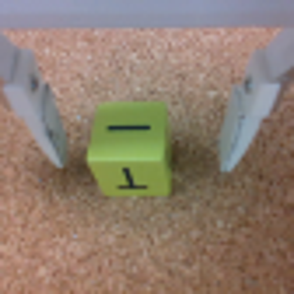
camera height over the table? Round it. ~7 in
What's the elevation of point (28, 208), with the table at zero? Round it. ~0 in
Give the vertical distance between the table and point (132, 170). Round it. ~1 in
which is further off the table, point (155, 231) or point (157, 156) point (157, 156)
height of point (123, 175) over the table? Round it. ~1 in
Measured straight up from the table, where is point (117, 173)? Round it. ~1 in
